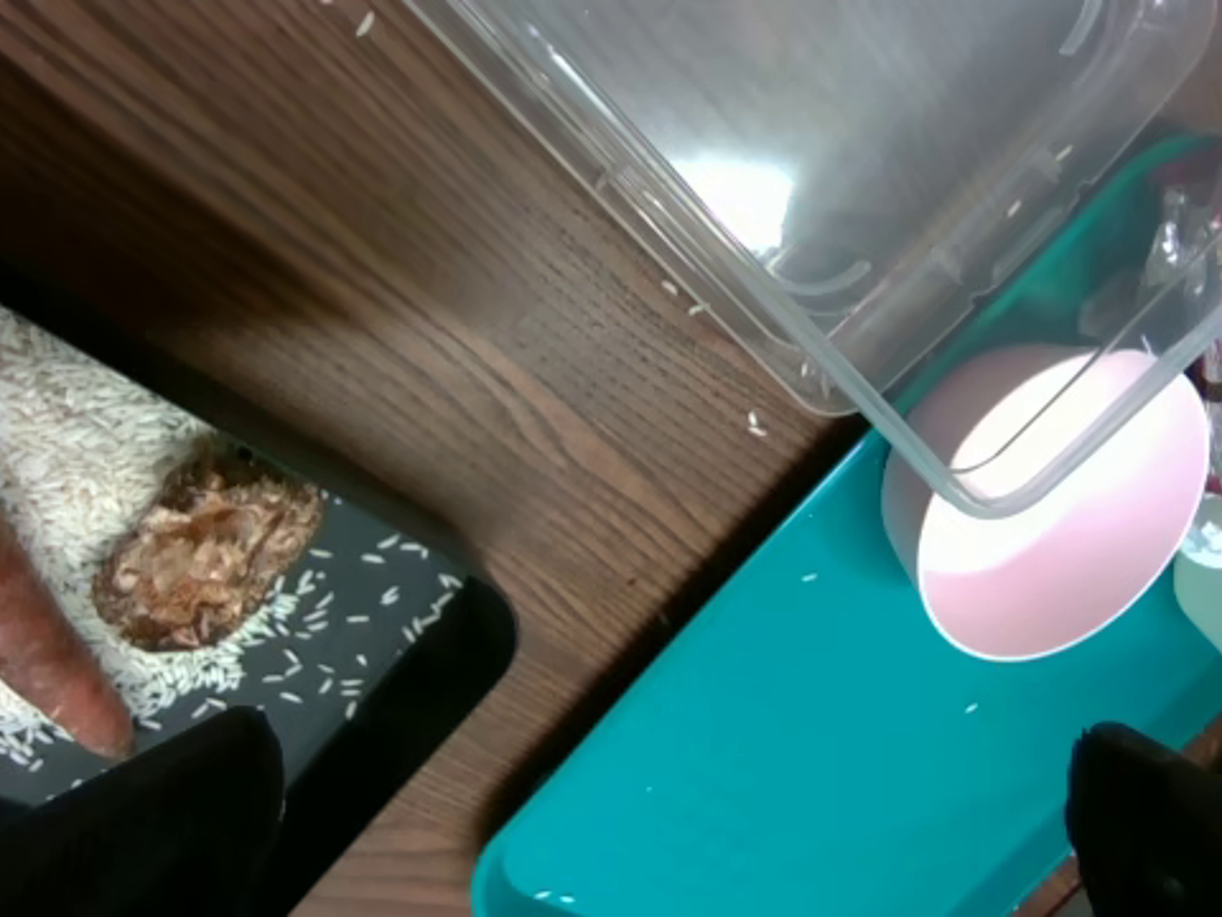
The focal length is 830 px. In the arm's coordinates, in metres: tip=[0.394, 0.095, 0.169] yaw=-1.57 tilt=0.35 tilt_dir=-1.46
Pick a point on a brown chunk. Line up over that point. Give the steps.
Brown chunk: pixel (225, 531)
Spot straight below the gripper: (476, 347)
Gap right in the picture ≈ -0.071 m
Gap up in the picture ≈ -0.037 m
Picture right, in the arm's axes = (cos(yaw), sin(yaw)) = (cos(-1.57), sin(-1.57)) = (0.001, -1.000)
Picture up, in the arm's axes = (-sin(yaw), cos(yaw)) = (1.000, 0.001)
Move = gap right × picture right + gap up × picture up = -0.071 × (0.001, -1.000) + (-0.037) × (1.000, 0.001) = (-0.037, 0.071) m
New position = tip + move = (0.394, 0.095) + (-0.037, 0.071) = (0.357, 0.166) m
Distance to move = √((-0.037)² + 0.071²) = 0.080 m
Lined up already (within 0.02 m)? 0.080 ≥ 0.02, so no
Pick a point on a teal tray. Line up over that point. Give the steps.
Teal tray: pixel (813, 775)
Spot straight below the gripper: (476, 347)
Gap right in the picture ≈ 0.131 m
Gap up in the picture ≈ -0.209 m
Picture right, in the arm's axes = (cos(yaw), sin(yaw)) = (cos(-1.57), sin(-1.57)) = (0.001, -1.000)
Picture up, in the arm's axes = (-sin(yaw), cos(yaw)) = (1.000, 0.001)
Move = gap right × picture right + gap up × picture up = 0.131 × (0.001, -1.000) + (-0.209) × (1.000, 0.001) = (-0.209, -0.131) m
New position = tip + move = (0.394, 0.095) + (-0.209, -0.131) = (0.185, -0.036) m
Distance to move = √((-0.209)² + (-0.131)²) = 0.247 m
Lined up already (within 0.02 m)? 0.247 ≥ 0.02, so no
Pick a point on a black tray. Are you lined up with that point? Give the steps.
Black tray: pixel (355, 760)
Spot straight below the gripper: (476, 347)
Gap right in the picture ≈ -0.053 m
Gap up in the picture ≈ -0.134 m
Picture right, in the arm's axes = (cos(yaw), sin(yaw)) = (cos(-1.57), sin(-1.57)) = (0.001, -1.000)
Picture up, in the arm's axes = (-sin(yaw), cos(yaw)) = (1.000, 0.001)
Move = gap right × picture right + gap up × picture up = -0.053 × (0.001, -1.000) + (-0.134) × (1.000, 0.001) = (-0.134, 0.053) m
New position = tip + move = (0.394, 0.095) + (-0.134, 0.053) = (0.260, 0.148) m
Distance to move = √((-0.134)² + 0.053²) = 0.144 m
Lined up (within 0.02 m)? 0.144 ≥ 0.02, so no
